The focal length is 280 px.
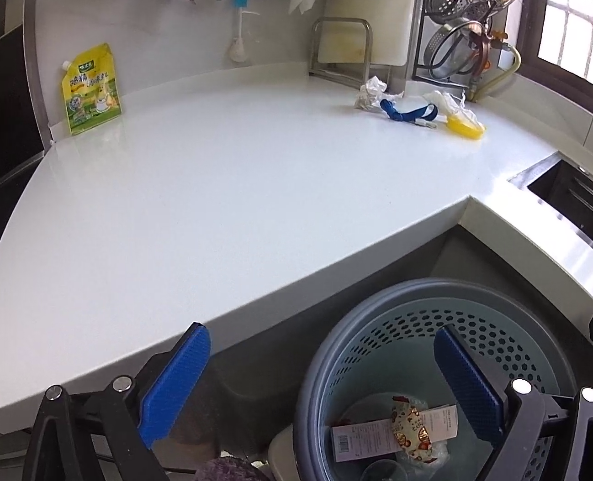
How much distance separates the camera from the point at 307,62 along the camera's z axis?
0.65m

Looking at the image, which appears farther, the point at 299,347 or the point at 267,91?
the point at 267,91

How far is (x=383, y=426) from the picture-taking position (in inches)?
12.42

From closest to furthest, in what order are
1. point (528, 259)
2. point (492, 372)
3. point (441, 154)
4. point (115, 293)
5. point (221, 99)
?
point (492, 372), point (115, 293), point (528, 259), point (441, 154), point (221, 99)

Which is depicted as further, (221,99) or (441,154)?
(221,99)

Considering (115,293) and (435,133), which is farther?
(435,133)

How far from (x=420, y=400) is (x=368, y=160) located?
0.38 m

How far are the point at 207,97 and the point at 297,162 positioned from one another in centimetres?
36.2

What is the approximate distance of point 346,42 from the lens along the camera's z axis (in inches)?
20.37

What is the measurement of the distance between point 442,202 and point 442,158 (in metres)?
0.11

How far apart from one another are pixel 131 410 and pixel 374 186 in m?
0.23

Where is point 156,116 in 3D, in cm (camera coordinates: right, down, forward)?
(-26.0, -22.5, 43.0)

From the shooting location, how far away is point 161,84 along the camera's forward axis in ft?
1.67

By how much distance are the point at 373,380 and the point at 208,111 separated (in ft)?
1.59

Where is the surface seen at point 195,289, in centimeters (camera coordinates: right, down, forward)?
(-6.0, 2.8, 15.6)

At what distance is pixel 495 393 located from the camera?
0.06 meters

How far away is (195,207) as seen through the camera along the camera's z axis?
21.5 centimetres

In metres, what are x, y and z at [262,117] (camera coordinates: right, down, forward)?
(-0.053, -0.180, 0.379)

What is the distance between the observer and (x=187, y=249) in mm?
181

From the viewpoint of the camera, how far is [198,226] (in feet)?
0.65

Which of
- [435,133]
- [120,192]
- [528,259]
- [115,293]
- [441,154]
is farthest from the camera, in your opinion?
[435,133]

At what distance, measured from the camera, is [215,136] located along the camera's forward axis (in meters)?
0.33

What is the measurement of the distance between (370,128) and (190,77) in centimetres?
45.1
